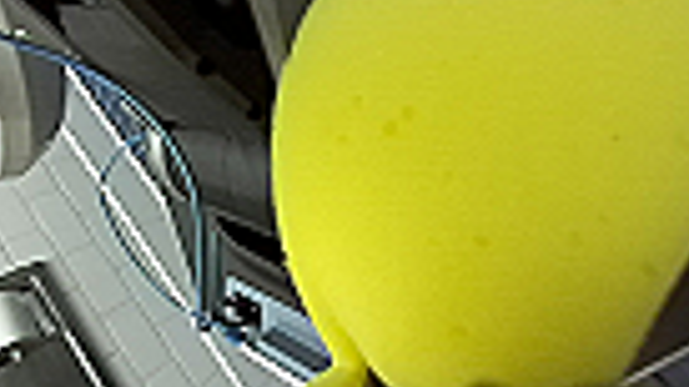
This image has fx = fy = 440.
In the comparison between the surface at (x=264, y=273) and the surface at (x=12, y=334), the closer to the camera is the surface at (x=264, y=273).
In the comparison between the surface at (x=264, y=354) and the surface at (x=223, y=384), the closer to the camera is the surface at (x=264, y=354).
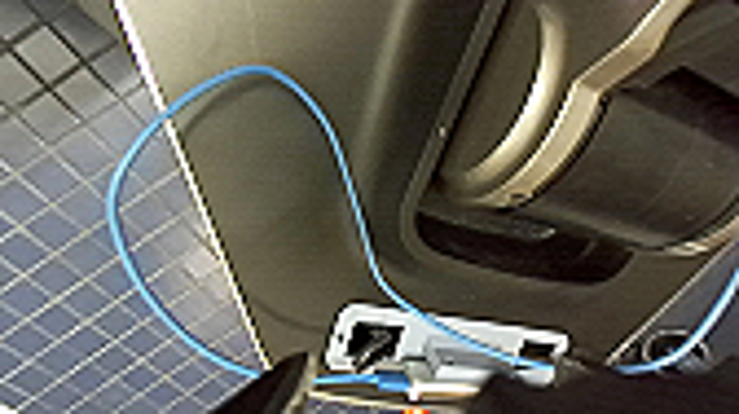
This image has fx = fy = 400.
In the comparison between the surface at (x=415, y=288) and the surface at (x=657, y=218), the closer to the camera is the surface at (x=657, y=218).
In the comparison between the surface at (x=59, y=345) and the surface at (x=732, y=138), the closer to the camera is the surface at (x=732, y=138).
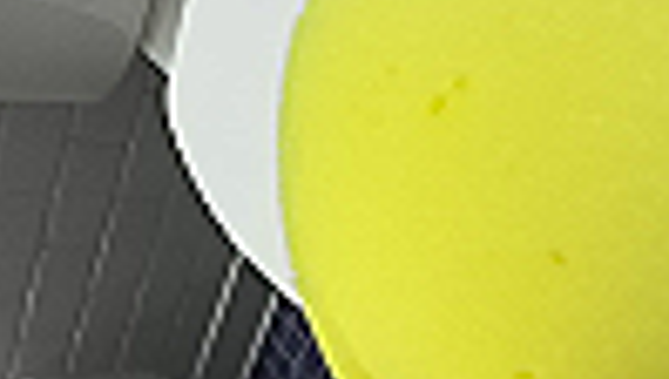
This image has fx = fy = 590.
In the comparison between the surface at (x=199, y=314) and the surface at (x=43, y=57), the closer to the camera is the surface at (x=43, y=57).
